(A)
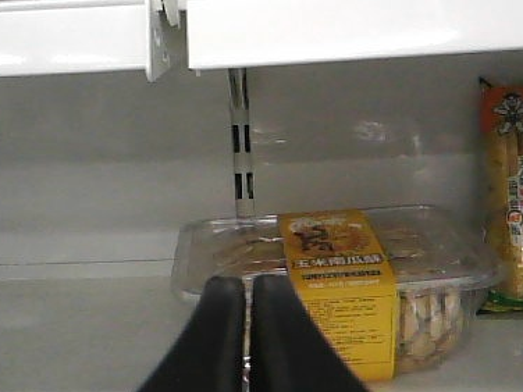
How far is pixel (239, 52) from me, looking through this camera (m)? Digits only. 0.267
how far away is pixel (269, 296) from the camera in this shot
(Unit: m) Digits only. 0.107
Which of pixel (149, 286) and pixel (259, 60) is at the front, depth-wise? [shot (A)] pixel (259, 60)
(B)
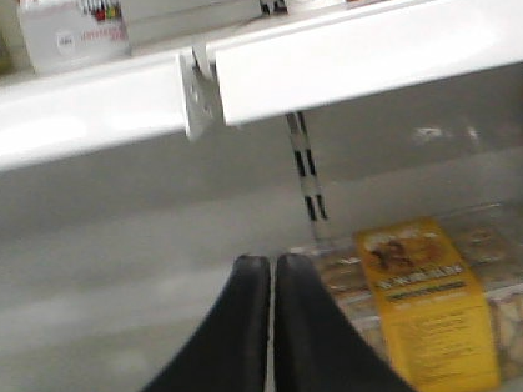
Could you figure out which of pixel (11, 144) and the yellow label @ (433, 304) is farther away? yellow label @ (433, 304)
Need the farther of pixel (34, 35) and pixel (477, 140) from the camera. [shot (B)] pixel (477, 140)
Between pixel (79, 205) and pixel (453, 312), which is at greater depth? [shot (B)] pixel (79, 205)
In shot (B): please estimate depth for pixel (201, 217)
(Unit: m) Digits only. 0.665
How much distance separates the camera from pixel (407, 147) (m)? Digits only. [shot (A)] 0.660
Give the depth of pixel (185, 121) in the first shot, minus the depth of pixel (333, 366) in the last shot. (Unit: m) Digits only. 0.587
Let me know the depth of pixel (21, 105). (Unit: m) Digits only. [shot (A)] 0.672
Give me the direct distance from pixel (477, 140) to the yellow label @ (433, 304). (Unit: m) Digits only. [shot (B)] 0.233
